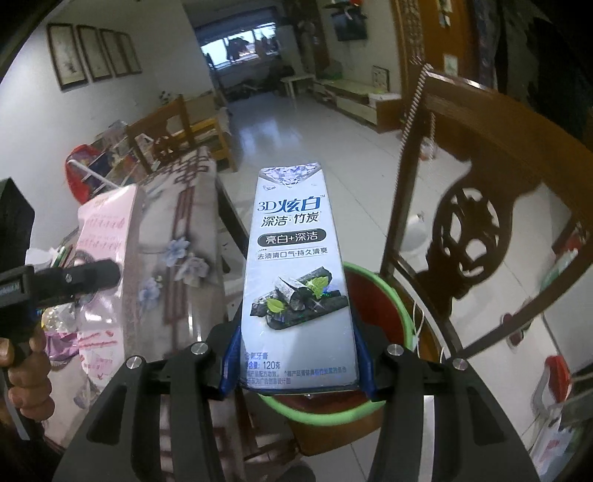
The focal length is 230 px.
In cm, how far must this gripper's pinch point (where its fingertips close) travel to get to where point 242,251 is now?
92.1

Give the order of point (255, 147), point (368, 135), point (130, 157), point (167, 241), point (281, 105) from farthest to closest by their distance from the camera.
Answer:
point (281, 105) → point (255, 147) → point (368, 135) → point (130, 157) → point (167, 241)

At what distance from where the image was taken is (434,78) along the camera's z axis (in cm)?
24.1

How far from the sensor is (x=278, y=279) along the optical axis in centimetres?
10.3

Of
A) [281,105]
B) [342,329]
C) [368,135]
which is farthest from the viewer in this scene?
[281,105]

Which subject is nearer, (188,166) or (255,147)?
(188,166)

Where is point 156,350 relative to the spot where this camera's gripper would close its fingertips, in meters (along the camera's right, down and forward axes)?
(-0.187, 0.097, 0.110)

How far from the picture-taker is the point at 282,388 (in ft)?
0.252

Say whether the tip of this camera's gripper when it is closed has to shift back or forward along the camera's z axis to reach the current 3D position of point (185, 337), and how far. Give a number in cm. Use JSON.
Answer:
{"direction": "forward", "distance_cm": 11.6}

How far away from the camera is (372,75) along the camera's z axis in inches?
81.11

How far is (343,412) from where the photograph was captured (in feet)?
0.691

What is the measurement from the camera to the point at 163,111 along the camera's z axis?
0.896m

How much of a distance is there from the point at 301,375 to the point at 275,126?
10.294 ft

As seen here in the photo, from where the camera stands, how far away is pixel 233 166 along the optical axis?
2062mm

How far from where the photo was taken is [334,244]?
0.112 m

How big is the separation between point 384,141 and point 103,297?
235.3cm

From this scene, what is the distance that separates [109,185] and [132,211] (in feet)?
4.200

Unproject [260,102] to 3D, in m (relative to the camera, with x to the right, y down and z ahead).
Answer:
(-0.750, -3.080, 4.006)

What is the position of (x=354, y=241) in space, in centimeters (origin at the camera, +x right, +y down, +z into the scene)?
(32.4, -4.7, 124.2)

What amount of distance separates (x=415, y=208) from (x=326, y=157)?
0.963 metres

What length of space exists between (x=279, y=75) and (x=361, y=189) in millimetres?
4115

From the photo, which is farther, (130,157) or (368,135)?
(368,135)

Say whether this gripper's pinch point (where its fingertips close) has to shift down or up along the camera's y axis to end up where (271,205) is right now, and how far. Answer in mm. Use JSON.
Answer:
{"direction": "up", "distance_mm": 64}

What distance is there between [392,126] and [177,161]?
2226 mm

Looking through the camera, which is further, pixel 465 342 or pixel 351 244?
pixel 351 244

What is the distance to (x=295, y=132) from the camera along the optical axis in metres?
2.443

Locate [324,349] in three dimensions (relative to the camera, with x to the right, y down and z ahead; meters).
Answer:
(0.011, 0.039, 0.083)
